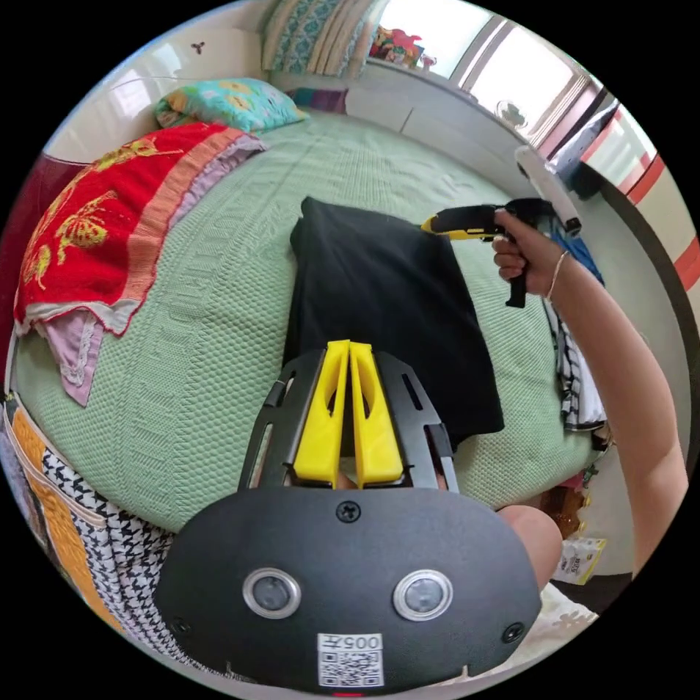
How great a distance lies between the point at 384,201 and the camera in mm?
366

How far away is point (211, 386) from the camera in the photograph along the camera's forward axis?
0.180 metres

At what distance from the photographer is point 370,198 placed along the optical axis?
1.179 feet

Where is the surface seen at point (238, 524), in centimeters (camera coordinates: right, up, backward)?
(-3.1, -4.7, -3.9)

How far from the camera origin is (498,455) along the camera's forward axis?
0.241 m

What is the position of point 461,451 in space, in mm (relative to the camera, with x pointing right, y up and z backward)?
(148, -133, -228)

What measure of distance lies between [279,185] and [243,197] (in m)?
0.079

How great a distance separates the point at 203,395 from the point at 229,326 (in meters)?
0.078

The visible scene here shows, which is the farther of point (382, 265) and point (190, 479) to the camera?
point (382, 265)

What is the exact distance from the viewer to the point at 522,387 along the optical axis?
293mm

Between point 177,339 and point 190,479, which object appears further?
point 177,339

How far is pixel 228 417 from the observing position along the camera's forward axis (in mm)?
177

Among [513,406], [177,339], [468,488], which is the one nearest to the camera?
[177,339]

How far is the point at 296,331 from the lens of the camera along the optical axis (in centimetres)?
21.1

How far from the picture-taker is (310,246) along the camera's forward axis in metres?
0.247

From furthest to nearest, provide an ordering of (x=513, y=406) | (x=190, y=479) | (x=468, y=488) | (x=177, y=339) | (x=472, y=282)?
(x=472, y=282) > (x=513, y=406) > (x=468, y=488) > (x=177, y=339) > (x=190, y=479)

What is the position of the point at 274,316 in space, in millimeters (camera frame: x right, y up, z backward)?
(-83, 37, -217)

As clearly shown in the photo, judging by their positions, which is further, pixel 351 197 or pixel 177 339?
pixel 351 197

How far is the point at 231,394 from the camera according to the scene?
0.605 ft

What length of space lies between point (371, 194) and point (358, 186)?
0.126ft

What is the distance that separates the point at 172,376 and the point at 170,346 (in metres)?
0.035

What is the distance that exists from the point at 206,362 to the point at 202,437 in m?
0.076

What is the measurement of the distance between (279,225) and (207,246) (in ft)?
0.363
